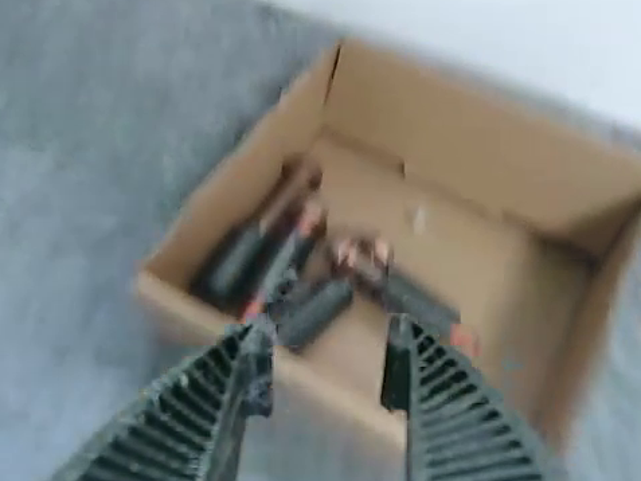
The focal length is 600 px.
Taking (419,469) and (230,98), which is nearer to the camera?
(419,469)

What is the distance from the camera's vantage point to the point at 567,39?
0.305m

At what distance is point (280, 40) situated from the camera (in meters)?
0.346

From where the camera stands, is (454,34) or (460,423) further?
(454,34)

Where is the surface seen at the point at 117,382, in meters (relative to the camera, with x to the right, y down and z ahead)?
(-0.080, 0.056, 0.244)

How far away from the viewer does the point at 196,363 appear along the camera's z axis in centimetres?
10.4

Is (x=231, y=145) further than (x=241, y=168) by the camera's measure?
Yes

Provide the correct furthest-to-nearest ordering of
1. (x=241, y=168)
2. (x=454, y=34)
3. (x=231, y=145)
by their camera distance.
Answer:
(x=454, y=34), (x=231, y=145), (x=241, y=168)

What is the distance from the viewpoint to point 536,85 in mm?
336

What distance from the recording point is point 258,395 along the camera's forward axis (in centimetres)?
10.7

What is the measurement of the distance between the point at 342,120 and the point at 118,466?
0.244 m

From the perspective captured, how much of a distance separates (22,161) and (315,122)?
5.60 inches

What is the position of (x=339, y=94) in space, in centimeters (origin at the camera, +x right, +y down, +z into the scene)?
(0.9, -7.1, 29.4)

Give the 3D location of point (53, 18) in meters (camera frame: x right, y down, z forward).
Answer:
(-0.152, -0.127, 0.343)

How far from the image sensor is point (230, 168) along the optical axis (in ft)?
0.781

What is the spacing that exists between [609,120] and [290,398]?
0.766 ft

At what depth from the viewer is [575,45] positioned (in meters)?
0.306

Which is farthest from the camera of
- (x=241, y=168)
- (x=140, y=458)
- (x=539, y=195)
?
(x=539, y=195)

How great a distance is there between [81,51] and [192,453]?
0.303m

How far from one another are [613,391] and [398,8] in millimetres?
223

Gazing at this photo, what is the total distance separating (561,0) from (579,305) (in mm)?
147

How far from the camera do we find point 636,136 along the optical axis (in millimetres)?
324

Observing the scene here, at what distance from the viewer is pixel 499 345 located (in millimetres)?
258
